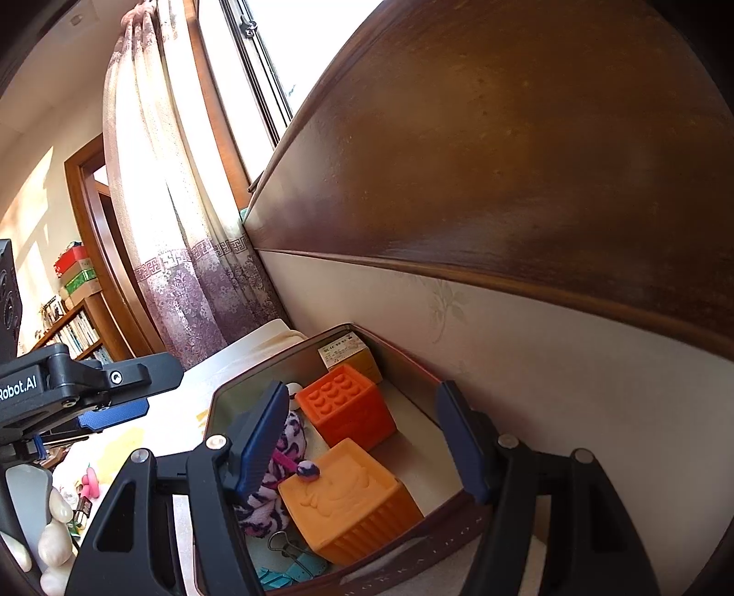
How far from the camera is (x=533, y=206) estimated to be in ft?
0.205

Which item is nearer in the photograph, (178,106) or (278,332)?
(278,332)

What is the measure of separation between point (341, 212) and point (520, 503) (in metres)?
0.175

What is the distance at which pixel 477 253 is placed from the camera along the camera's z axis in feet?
0.303

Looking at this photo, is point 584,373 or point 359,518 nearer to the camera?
point 584,373

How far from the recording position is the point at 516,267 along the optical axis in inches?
3.13

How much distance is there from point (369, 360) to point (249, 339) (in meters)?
0.427

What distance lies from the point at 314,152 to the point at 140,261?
33.94 inches

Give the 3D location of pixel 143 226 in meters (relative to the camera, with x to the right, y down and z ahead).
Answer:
(-0.700, -0.279, 0.677)

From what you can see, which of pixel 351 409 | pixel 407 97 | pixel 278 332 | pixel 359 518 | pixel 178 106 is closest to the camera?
pixel 407 97

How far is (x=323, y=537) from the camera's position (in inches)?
3.82

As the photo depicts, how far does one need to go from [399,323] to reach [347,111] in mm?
147

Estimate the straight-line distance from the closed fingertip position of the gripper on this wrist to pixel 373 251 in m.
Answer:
0.081

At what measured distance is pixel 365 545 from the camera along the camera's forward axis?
104 millimetres

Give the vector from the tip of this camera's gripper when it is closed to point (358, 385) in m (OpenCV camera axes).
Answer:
(-0.003, 0.019, 0.079)

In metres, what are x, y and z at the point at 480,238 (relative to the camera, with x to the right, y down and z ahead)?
(0.041, -0.025, 0.087)

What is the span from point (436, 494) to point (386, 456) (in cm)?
5.5

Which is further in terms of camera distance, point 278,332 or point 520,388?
point 278,332

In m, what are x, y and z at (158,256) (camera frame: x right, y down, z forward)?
(-0.622, -0.173, 0.693)

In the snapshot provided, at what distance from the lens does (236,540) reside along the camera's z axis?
0.040m

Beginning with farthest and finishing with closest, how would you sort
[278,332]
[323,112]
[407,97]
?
[278,332] → [323,112] → [407,97]

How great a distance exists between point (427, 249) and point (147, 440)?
0.506m

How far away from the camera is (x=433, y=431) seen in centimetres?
20.1

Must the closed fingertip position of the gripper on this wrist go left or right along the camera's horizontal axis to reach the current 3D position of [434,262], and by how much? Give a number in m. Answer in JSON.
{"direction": "right", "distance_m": 0.031}

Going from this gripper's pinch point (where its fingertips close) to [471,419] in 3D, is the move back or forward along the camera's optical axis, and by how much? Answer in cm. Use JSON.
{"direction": "back", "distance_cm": 4.5}

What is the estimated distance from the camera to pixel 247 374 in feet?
0.961

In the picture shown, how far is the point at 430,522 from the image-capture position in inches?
3.48
